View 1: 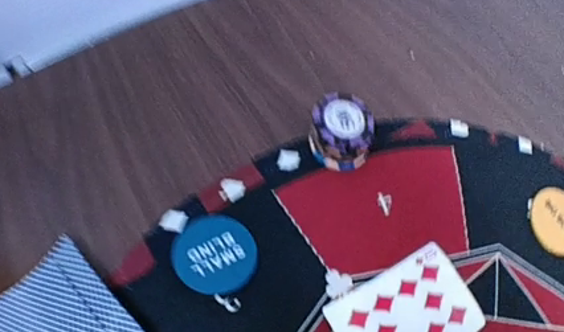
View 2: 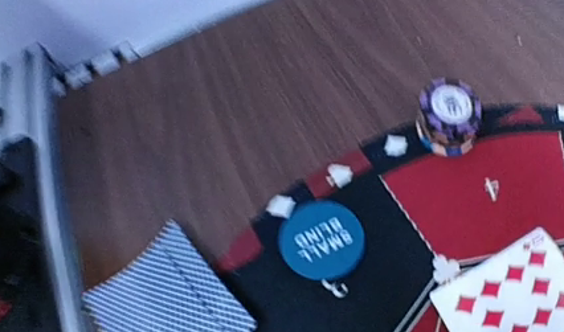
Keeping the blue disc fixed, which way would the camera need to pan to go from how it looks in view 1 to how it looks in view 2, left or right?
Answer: left
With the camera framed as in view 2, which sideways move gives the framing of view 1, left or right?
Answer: right
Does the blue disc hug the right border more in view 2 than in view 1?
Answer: yes
